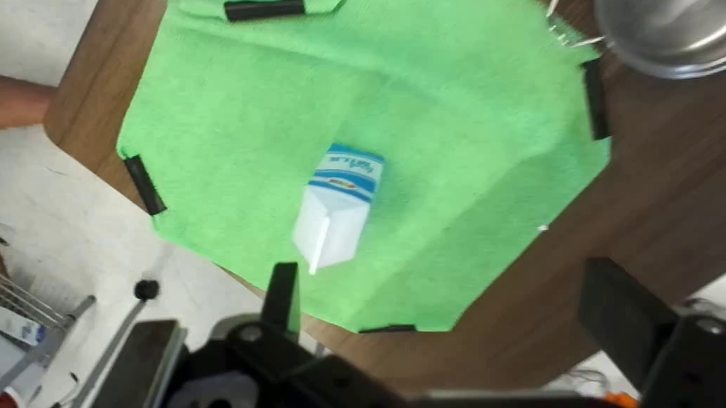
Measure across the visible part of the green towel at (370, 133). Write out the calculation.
Actual size ≈ 29.5 cm
Endpoints: (151, 51), (564, 206)
Size in pixels = sqrt((564 - 151)^2 + (206 - 51)^2) = 441 px
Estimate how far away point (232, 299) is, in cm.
131.3
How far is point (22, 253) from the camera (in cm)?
133.1
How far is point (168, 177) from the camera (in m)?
0.39
